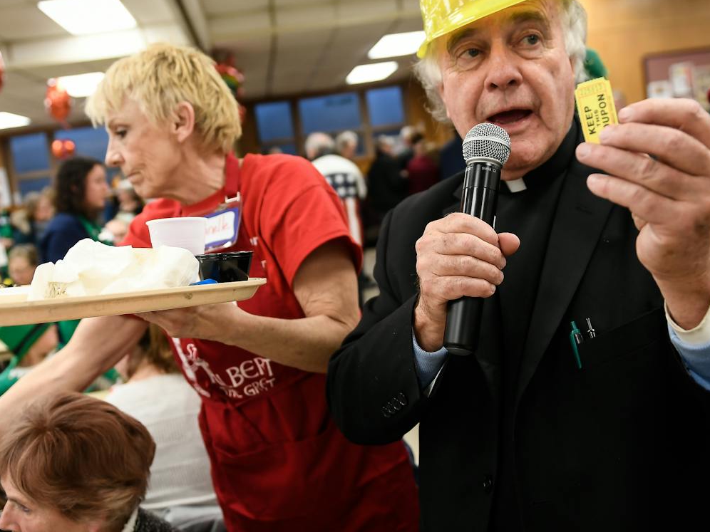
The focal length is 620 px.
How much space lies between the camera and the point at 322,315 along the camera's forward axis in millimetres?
1275

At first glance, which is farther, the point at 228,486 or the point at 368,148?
the point at 368,148

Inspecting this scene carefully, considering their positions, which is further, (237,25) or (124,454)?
(237,25)

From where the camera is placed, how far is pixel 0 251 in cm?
352

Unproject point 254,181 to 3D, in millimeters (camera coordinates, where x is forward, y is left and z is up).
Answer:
(1403, 232, 196)

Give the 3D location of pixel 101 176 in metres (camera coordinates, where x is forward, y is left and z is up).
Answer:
(3.65, 1.55, 0.54)

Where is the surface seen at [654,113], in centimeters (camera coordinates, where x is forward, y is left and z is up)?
(66, -31, 16)

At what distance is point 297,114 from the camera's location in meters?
14.9

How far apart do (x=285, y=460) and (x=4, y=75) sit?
8.41m

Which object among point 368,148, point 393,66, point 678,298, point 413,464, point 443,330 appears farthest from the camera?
point 368,148

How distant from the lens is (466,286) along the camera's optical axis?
82 centimetres

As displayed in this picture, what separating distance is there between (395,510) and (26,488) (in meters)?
0.84

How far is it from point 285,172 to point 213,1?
7.03 meters

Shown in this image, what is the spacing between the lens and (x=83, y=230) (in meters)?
3.38

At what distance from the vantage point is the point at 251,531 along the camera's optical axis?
146 centimetres

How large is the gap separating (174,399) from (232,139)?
1063 mm

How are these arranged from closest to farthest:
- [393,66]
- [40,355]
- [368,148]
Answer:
[40,355] < [393,66] < [368,148]

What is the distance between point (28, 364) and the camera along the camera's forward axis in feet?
11.0

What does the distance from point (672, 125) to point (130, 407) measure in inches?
76.0

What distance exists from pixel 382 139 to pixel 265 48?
2336mm

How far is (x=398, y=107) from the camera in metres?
15.3

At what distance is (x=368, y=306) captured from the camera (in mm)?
1262

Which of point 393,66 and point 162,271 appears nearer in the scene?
point 162,271
